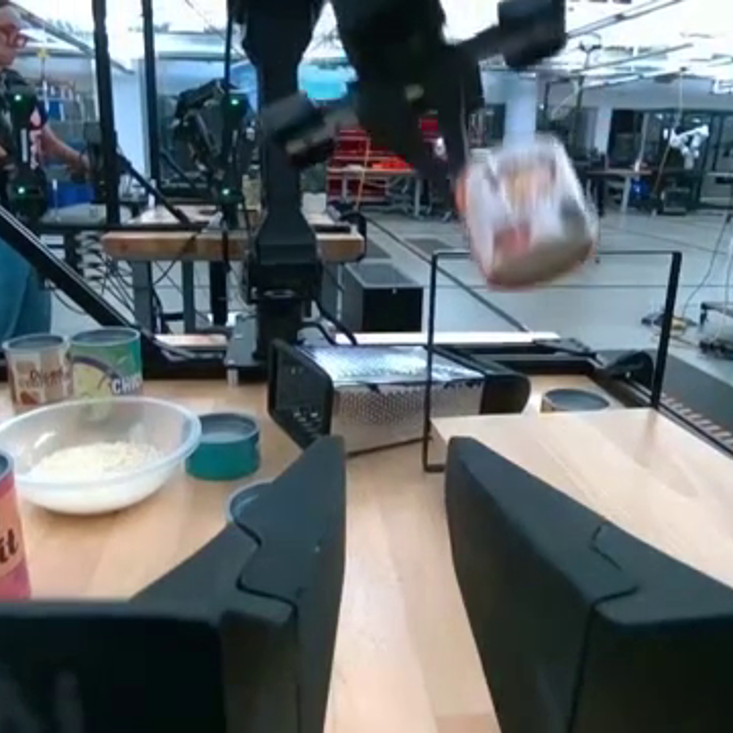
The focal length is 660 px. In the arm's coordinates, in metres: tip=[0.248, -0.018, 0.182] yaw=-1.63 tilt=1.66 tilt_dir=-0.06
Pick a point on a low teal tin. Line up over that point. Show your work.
Low teal tin: at (224, 459)
Where the gripper would land: below the image
Gap right in the image ~ -0.098 m
Gap up in the image ~ 0.384 m
Image right, in the arm's axes = (cos(yaw), sin(yaw)) = (cos(-1.63), sin(-1.63)) = (-0.059, -0.998)
Image up, in the arm's axes = (-sin(yaw), cos(yaw)) = (0.998, -0.059)
Move = gap right * image right + gap up * image up = -0.098 * (-0.059, -0.998) + 0.384 * (0.998, -0.059) = (0.389, 0.075) m
New position = tip + move = (0.248, -0.018) + (0.389, 0.075) = (0.637, 0.057) m
Length of the move = sqrt(0.389**2 + 0.075**2) = 0.396 m
Already lined up (within 0.02 m)? 0.396 >= 0.02, so no
